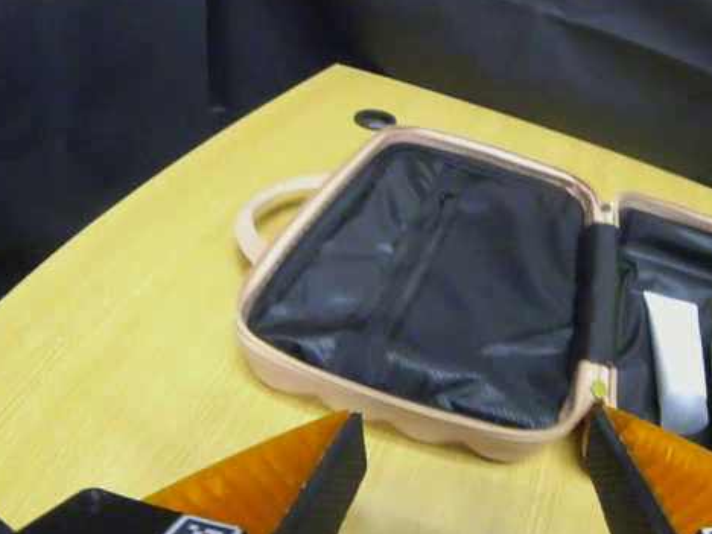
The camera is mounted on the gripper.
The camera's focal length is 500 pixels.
> depth from camera for the looped handle at x=260, y=207
Roughly is fine.
15 inches
> I want to know how far the point at x=285, y=359 is from the camera. Roughly is fine.
10 inches
> Depth estimate for the point at x=242, y=391, please. Roughly is fine.
12 inches
> Distance of the point at x=382, y=58 from the lens? Roughly is fine.
25 inches
